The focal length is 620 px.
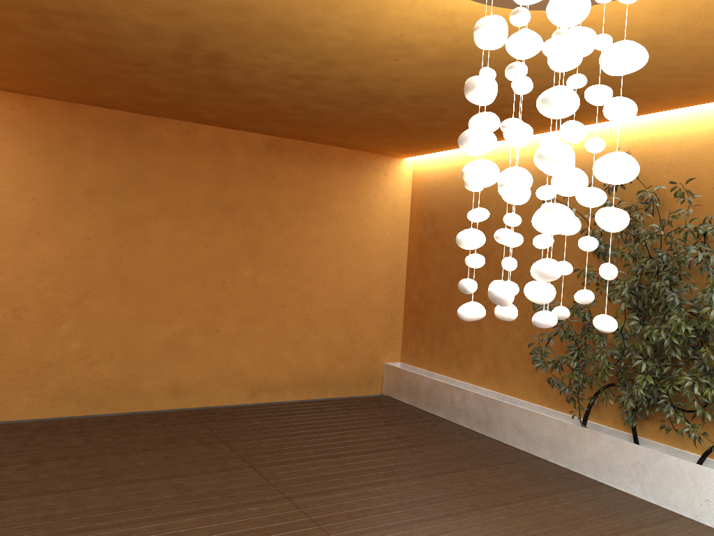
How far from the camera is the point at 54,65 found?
15.3ft

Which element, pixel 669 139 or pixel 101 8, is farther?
pixel 669 139

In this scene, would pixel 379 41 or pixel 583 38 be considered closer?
pixel 583 38

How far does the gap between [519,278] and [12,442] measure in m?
4.81

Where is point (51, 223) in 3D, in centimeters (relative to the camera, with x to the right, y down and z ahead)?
(-287, -42, 582)

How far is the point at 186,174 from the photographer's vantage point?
6439mm

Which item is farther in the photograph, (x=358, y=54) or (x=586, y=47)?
(x=358, y=54)

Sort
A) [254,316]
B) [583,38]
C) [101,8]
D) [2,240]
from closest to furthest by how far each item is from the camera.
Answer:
[583,38] < [101,8] < [2,240] < [254,316]

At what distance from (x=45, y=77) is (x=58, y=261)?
1744 mm

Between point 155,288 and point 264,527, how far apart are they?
10.6 feet

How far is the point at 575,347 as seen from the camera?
5.17 metres

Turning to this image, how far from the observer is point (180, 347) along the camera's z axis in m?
6.49

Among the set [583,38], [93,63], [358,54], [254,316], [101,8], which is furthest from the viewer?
[254,316]

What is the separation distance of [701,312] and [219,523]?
345cm

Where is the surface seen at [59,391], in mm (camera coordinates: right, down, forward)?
(-2846, 1178, 5918)

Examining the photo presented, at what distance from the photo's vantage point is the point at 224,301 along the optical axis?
671 centimetres

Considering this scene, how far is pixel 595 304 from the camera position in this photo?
496cm

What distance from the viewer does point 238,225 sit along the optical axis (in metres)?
6.75

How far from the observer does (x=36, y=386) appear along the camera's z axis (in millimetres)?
5816

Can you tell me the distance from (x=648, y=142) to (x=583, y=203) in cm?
313

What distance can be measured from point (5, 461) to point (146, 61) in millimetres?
3151

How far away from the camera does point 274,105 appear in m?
5.47

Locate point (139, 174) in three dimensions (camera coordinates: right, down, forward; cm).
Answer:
(-218, -94, 620)
